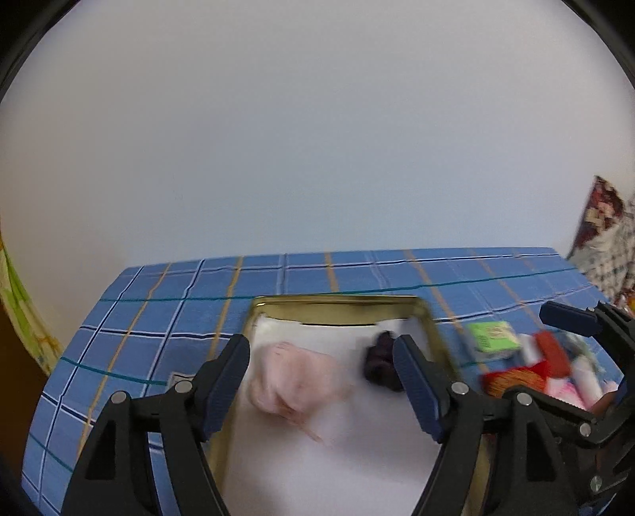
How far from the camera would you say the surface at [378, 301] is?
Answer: 26.5 centimetres
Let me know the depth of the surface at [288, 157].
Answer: 34.4 centimetres
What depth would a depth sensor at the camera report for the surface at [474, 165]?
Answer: 37.3 centimetres
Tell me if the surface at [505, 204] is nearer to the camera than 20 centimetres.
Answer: no
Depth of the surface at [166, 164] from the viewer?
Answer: 33.3 centimetres
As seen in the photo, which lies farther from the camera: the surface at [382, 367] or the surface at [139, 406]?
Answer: the surface at [382, 367]
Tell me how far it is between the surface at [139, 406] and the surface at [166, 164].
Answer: 40.9 centimetres
